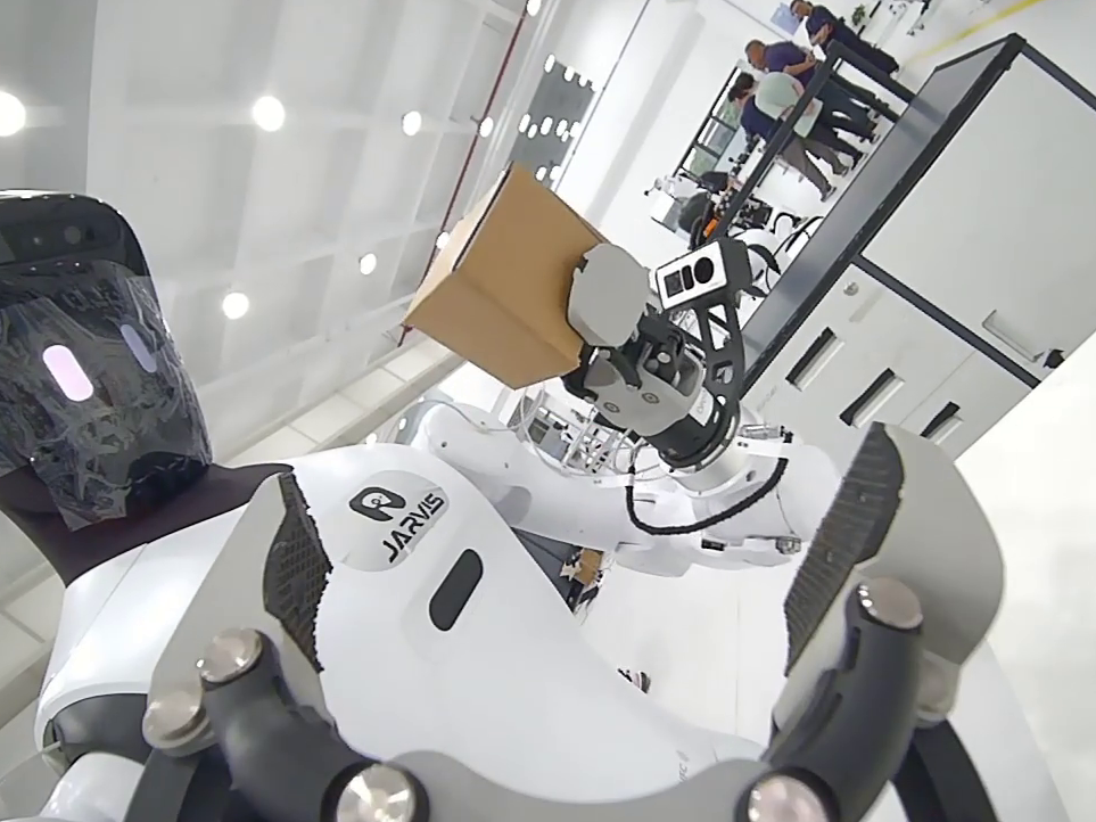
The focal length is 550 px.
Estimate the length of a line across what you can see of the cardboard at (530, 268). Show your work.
Physical span ≈ 10.2 cm
Edge pixels: (475, 363), (568, 206)
Span in pixels = √((568 − 475)² + (363 − 206)²) = 182 px
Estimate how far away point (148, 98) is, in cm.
325.6
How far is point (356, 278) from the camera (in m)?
5.878
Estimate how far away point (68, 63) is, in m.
2.810
